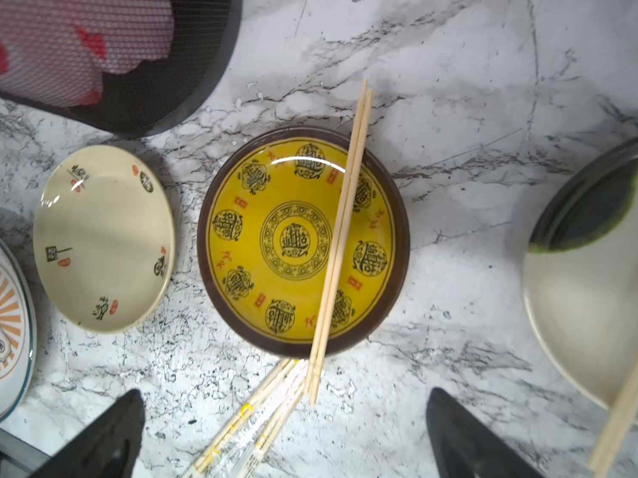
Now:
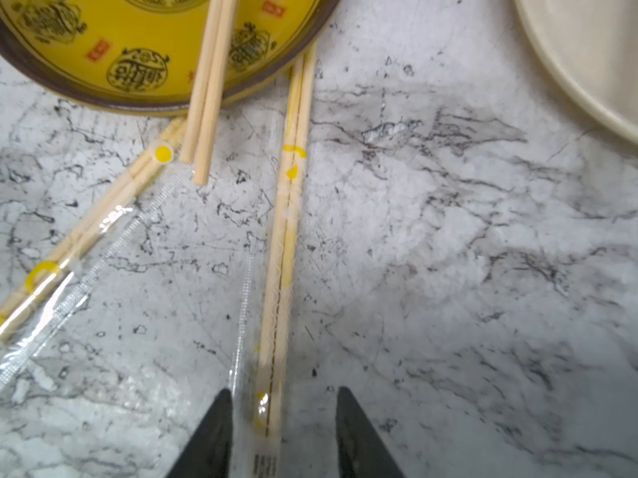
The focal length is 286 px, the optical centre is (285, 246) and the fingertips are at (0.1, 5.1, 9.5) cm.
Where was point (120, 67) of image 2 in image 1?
[270, 311]
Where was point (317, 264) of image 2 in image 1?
[381, 424]
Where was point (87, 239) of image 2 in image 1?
[263, 396]
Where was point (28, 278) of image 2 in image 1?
[240, 408]
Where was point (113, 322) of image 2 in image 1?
[278, 433]
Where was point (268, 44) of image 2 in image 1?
[350, 309]
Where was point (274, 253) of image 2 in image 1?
[357, 414]
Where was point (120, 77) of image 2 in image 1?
[271, 318]
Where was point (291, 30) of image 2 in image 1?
[366, 304]
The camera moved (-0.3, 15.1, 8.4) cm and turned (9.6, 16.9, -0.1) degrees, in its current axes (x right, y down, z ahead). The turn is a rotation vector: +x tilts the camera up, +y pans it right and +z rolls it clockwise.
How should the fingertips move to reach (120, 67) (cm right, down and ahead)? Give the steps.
Same point in image 1: (270, 311)
Lens distortion: small
Without the rotation = (270, 311) rotated by (-9.6, -16.9, 0.1) degrees = (178, 370)
Disparity in y = 370 - 67 = 303 px
Pixels from centre = 370 - 246 = 124 px
Depth = (focal length × move down - pixels from centre × move ahead) / disparity = (286 × 15.1 - 124 × 8.4) / 303 = (4318.6 - 1041.6) / 303 = 3277 / 303 = 10.8 cm
Right of the camera ≈ -6.2 cm
Down from the camera ≈ -6.3 cm
From the fingertips = (right, down, depth) - fingertips = (-6.2, -6.3, 10.8) - (0.1, 5.1, 9.5) = (-6.3, -11.4, 1.3) cm
If I closed now, would that point be between the fingertips? no
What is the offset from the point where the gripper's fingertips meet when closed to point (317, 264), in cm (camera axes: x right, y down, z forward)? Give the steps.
Same point in image 1: (381, 424)
Lens distortion: small, but non-square pixels can throw off triangulation
Depth by eye ≈ 11.4 cm
Right of the camera = (x - centre x) × depth / focal length = (317 - 285) × 11.4 / 286 = 1.3 cm
Down from the camera = (y - centre y) × depth / focal length = (264 - 246) × 11.4 / 286 = 0.7 cm
From the fingertips = (right, down, depth) - fingertips = (1.3, 0.7, 11.4) - (0.1, 5.1, 9.5) = (1.2, -4.4, 1.9) cm
If I closed now, would that point be between the fingertips? no
